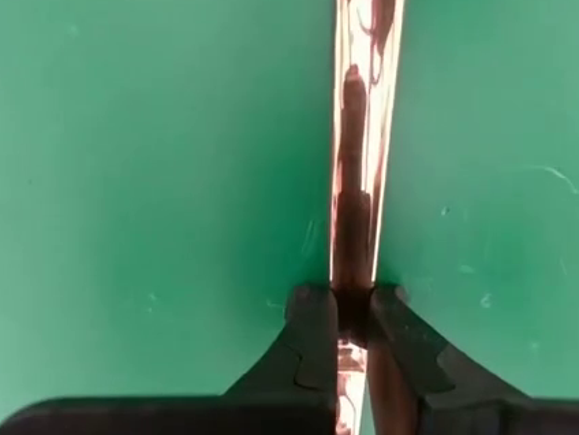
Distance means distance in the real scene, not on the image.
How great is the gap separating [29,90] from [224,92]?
3.7 cm

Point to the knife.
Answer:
(366, 116)

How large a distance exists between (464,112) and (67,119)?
0.252 ft

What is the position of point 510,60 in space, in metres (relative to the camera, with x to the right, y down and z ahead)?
(0.043, -0.030, 0.084)

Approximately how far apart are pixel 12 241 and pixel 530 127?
0.351 ft

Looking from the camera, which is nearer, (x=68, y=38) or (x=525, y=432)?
(x=525, y=432)

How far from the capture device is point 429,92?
0.085 metres

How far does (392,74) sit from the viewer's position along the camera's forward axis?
0.275ft

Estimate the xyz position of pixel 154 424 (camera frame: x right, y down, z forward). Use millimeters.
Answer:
(-11, 16, 35)

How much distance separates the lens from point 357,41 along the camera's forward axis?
0.082 metres

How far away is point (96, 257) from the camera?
0.092 meters

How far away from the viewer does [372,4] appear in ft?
0.265

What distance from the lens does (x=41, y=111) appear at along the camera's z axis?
3.37 inches

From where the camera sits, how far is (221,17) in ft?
0.269

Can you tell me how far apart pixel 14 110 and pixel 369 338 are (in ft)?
0.265

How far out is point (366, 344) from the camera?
0.293 ft
